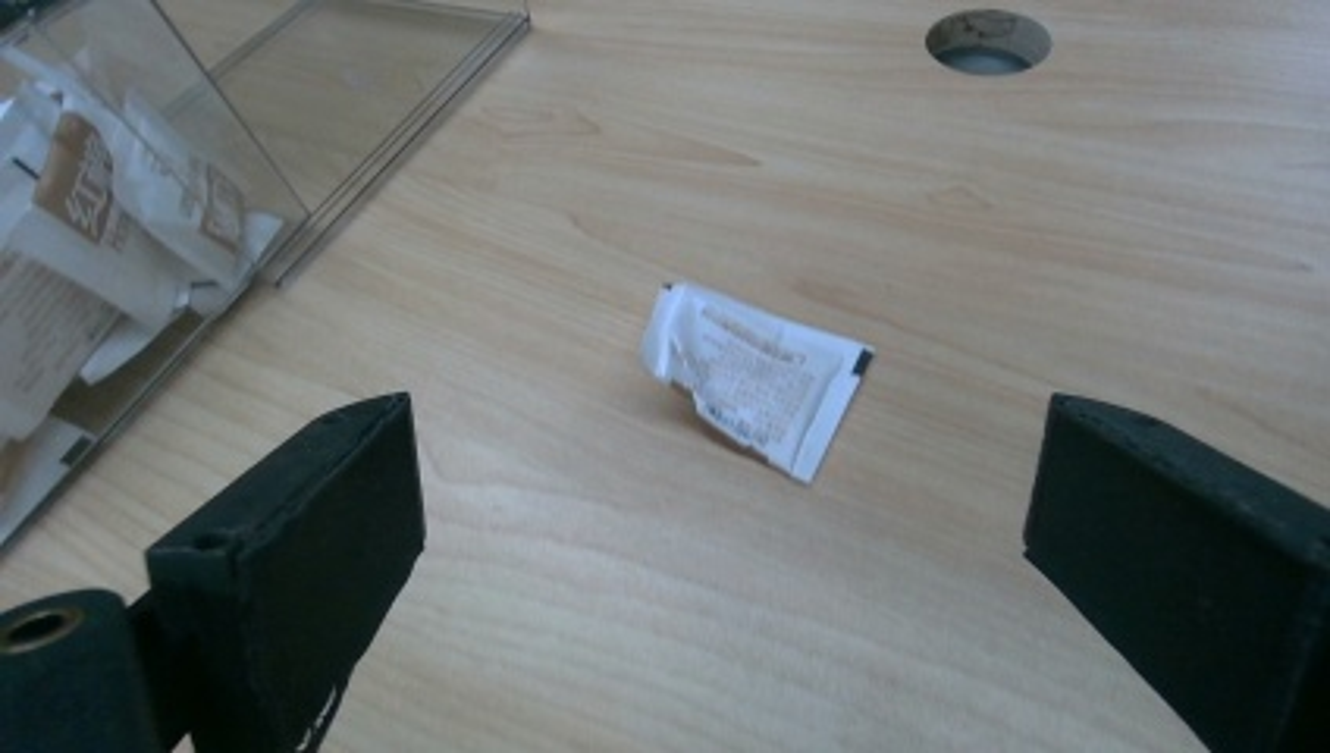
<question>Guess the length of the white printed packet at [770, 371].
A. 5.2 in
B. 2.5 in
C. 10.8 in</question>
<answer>B</answer>
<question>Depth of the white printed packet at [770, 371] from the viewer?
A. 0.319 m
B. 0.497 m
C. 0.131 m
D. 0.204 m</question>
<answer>D</answer>
